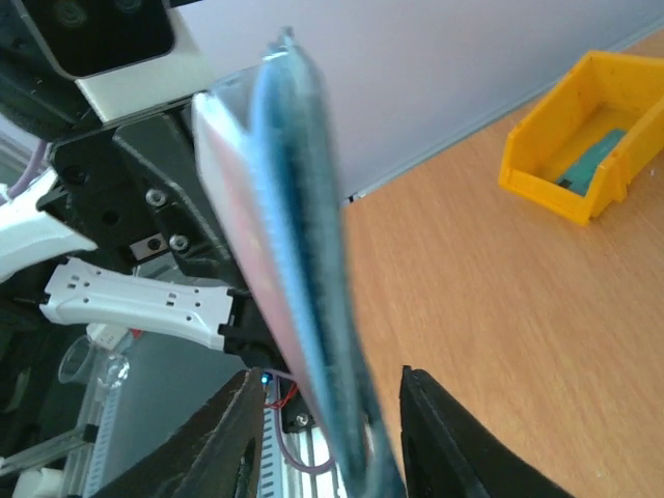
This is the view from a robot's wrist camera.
The point at x=206, y=321 lies at roughly 0.45 m from the camera.
Checking the point at x=223, y=330 against the point at x=588, y=440, the farther from the camera turns out to be the point at x=223, y=330.
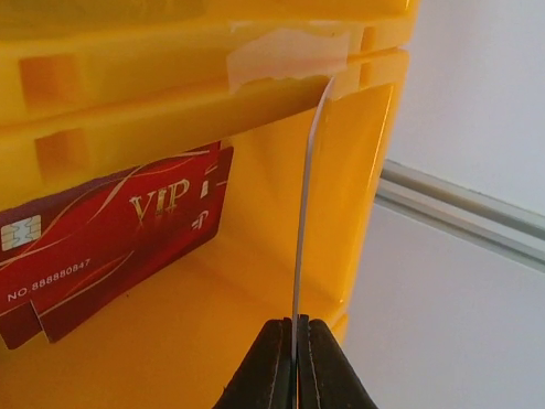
The point at x=186, y=52 lies at roughly 0.07 m from the camera.
Checking the point at x=517, y=381 against the point at x=434, y=262, the farther from the camera turns out to be the point at x=434, y=262.
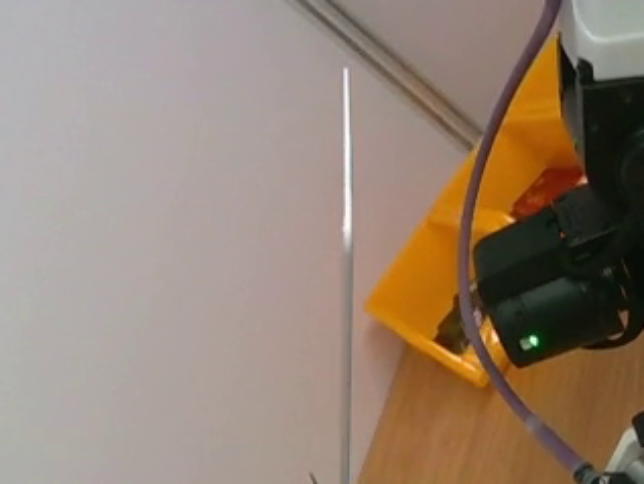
The point at x=610, y=476 lies at roughly 0.37 m from the camera.
